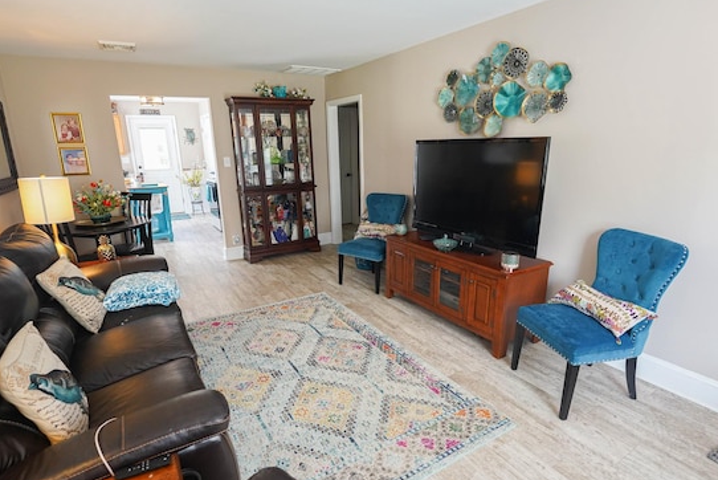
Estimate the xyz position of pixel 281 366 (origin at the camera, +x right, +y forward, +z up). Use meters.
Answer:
(-0.52, 2.63, -0.86)

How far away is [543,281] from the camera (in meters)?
2.82

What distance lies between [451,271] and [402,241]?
2.07 ft

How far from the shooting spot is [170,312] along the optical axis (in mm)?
2426

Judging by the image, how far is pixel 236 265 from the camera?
16.2 feet

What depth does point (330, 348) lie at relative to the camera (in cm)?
288

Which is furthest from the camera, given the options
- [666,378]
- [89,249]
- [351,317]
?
[89,249]

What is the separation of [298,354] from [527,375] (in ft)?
5.06

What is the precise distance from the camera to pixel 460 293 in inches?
117

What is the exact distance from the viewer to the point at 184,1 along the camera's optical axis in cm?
260

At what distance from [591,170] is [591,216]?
31 cm

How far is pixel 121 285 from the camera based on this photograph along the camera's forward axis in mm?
2472

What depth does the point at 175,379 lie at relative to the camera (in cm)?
171

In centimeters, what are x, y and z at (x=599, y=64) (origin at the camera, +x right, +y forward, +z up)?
(150, 250, 109)

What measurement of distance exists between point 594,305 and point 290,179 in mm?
3906

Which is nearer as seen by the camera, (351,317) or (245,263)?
(351,317)

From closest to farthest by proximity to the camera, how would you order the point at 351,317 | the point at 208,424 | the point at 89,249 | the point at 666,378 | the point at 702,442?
the point at 208,424 < the point at 702,442 < the point at 666,378 < the point at 351,317 < the point at 89,249

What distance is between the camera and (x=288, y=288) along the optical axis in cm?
410

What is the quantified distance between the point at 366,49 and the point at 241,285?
2.75m

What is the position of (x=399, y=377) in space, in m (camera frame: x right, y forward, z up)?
(0.26, 2.50, -0.88)

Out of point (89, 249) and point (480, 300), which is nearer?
point (480, 300)

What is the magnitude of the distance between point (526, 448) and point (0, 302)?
243 centimetres

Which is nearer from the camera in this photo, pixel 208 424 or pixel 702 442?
pixel 208 424
